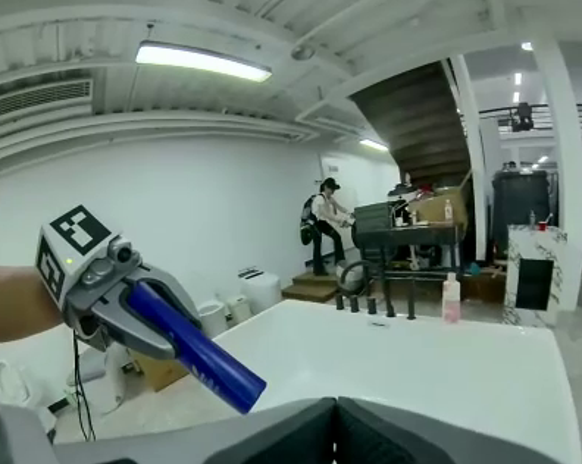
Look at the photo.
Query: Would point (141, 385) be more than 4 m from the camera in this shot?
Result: no
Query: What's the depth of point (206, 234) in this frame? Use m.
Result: 2.936 m
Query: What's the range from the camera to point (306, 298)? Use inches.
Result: 121.1 in
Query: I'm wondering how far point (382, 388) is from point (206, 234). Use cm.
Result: 269.5 cm
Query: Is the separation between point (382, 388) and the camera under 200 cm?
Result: yes
